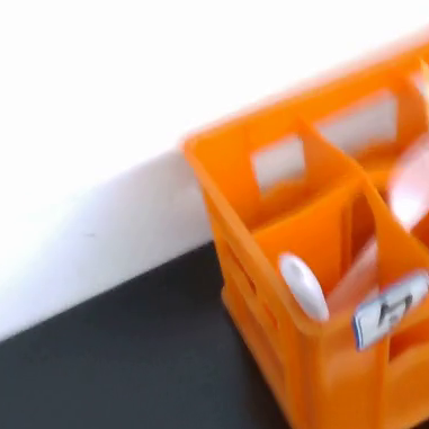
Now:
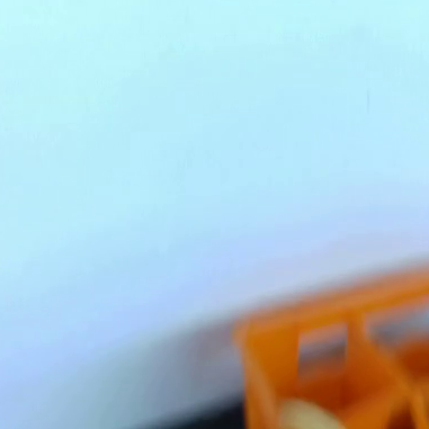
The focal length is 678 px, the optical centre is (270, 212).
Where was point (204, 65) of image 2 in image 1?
out of view
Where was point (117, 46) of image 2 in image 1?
out of view
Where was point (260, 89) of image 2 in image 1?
out of view
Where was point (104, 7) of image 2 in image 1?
out of view
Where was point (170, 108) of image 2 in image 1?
out of view
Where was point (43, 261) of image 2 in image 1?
out of view
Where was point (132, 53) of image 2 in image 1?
out of view
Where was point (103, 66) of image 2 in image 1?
out of view
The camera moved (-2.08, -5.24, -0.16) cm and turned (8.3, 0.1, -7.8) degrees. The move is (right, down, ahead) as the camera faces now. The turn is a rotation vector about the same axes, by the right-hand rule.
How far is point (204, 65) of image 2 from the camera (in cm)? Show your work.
In image 1: out of view, so can't triangulate
Estimated depth ~ 33.4 cm
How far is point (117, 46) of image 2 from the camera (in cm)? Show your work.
In image 1: out of view, so can't triangulate
Estimated depth ~ 31.2 cm
